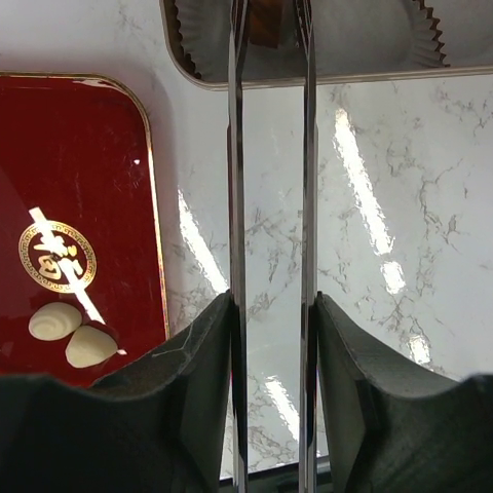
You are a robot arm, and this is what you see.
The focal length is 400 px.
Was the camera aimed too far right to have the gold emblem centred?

Yes

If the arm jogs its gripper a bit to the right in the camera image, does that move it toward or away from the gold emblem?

Away from

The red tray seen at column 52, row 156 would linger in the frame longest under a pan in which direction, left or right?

Left

